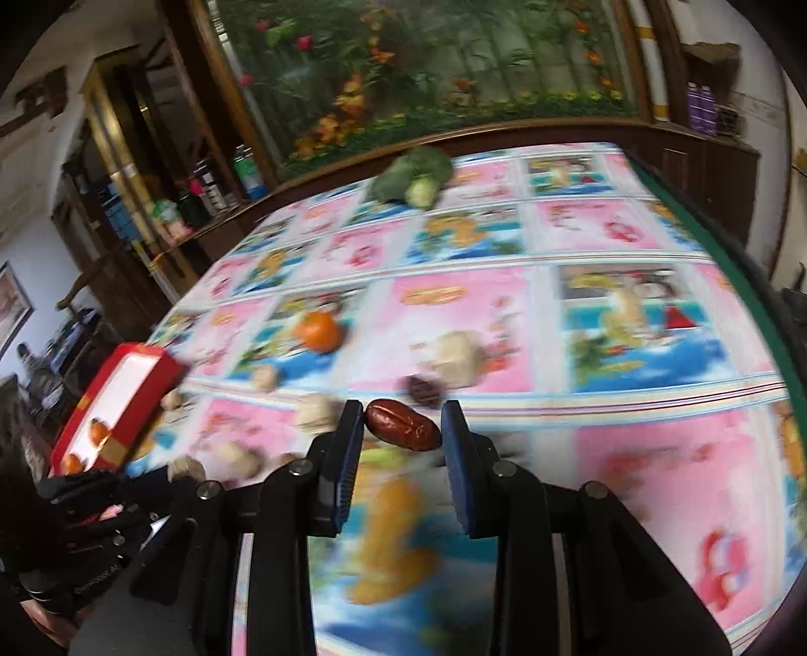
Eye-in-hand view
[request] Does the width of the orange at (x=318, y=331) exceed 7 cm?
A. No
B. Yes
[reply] A
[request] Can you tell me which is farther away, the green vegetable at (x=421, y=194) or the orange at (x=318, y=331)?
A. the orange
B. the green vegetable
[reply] B
